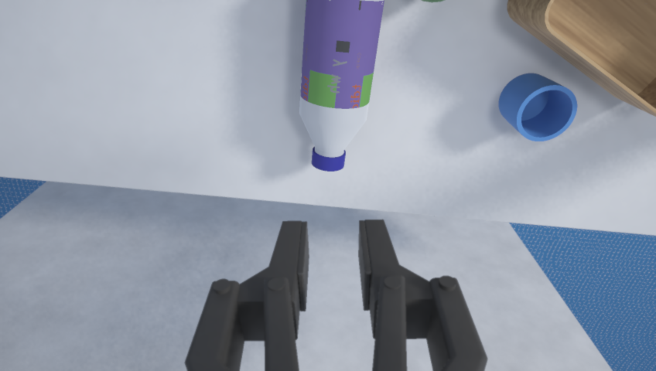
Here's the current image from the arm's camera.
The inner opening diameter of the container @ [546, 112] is 4.1 cm.
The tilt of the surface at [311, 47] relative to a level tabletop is 52°.
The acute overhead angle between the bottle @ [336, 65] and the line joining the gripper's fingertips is 83°.
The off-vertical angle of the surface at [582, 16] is 90°.
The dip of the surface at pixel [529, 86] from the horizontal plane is 89°.
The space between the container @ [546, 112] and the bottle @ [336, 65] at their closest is 12.1 cm.
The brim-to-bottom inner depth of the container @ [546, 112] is 3.8 cm.
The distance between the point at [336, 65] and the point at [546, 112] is 20.4 cm.
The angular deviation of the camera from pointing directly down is 30°.
